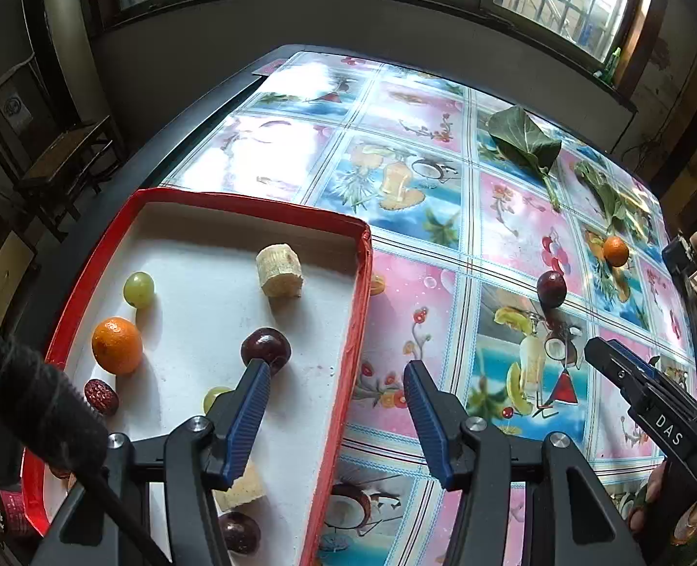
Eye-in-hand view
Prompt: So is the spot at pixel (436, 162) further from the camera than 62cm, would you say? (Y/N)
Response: N

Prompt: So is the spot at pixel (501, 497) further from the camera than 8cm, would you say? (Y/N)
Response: N

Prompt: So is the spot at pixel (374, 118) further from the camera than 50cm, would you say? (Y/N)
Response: N

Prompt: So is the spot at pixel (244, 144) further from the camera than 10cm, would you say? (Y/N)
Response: Y

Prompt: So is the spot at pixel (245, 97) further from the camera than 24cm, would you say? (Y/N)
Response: Y

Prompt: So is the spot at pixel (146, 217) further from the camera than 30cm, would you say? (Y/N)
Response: N

